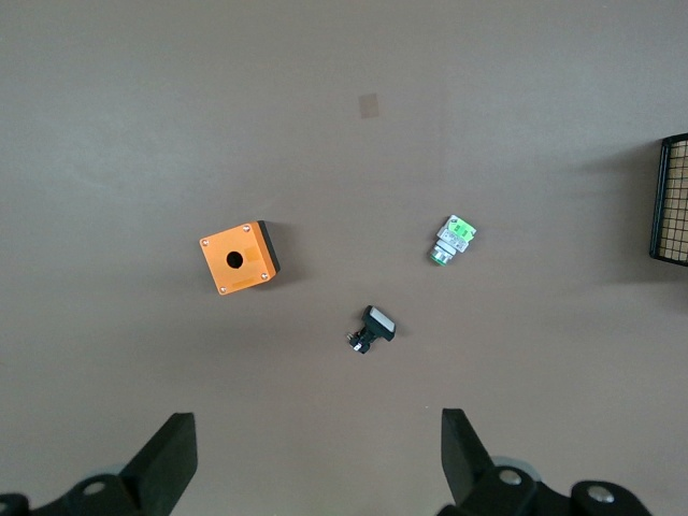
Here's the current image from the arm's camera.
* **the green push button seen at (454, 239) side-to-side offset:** Right 14.7 cm.
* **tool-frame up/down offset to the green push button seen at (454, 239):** Up 5.9 cm.
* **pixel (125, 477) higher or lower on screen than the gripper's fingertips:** Lower.
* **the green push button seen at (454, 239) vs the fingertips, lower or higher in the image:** Higher.
